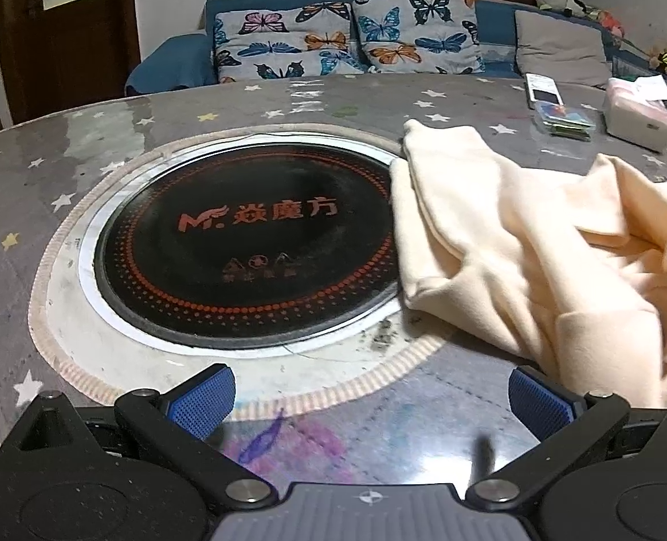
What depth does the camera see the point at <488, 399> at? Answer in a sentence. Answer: The distance from the camera to the point at <488, 399> is 17.3 cm.
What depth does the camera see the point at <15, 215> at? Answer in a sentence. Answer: The distance from the camera to the point at <15, 215> is 30.1 cm.
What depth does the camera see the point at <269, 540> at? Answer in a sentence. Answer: The distance from the camera to the point at <269, 540> is 5.0 cm.
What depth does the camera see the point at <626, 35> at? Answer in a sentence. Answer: The distance from the camera to the point at <626, 35> is 192.6 cm.
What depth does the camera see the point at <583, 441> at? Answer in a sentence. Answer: The distance from the camera to the point at <583, 441> is 6.9 cm.
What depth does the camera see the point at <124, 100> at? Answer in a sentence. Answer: The distance from the camera to the point at <124, 100> is 51.9 cm.
